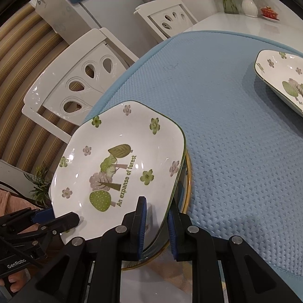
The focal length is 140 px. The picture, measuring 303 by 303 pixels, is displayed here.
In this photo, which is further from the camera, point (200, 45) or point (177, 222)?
point (200, 45)

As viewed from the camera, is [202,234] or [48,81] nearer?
[202,234]

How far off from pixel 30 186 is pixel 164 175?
164.2 cm

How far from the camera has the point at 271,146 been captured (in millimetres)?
118

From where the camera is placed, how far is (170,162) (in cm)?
13.2

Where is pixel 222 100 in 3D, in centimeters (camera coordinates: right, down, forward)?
(9.6, -7.1, 17.1)

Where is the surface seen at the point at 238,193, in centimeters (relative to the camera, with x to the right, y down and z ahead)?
(8.5, 3.9, 11.6)

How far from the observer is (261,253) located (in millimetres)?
77

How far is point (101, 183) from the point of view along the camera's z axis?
0.557 ft

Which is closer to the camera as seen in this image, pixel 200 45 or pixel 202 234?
pixel 202 234

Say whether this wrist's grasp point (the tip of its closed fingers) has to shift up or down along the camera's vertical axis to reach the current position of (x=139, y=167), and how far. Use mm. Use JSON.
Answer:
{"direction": "up", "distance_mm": 31}

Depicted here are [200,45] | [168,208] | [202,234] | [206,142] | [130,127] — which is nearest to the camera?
[202,234]

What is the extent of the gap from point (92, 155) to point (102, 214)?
3.32 inches

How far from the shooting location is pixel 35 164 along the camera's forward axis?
3.740 feet

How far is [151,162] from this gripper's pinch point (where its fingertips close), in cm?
4.6

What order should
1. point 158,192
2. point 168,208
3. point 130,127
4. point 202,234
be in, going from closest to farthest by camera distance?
point 202,234
point 168,208
point 158,192
point 130,127

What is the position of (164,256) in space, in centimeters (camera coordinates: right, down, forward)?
(1.3, 10.7, 11.9)

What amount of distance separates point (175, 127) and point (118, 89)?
20.5cm

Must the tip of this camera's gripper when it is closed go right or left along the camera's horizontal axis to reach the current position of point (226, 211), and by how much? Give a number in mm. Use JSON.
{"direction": "right", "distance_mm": 68}

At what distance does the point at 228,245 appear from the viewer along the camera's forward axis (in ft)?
0.19

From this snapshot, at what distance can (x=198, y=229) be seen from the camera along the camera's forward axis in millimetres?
72

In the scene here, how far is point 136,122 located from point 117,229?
0.426 ft

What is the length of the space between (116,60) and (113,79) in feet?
0.22

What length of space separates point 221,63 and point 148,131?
19.8 cm

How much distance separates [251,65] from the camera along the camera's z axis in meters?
0.18

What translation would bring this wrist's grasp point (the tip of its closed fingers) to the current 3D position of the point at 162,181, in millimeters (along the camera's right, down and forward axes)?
(7, -21, 5)

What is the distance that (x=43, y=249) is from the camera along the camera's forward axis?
0.261ft
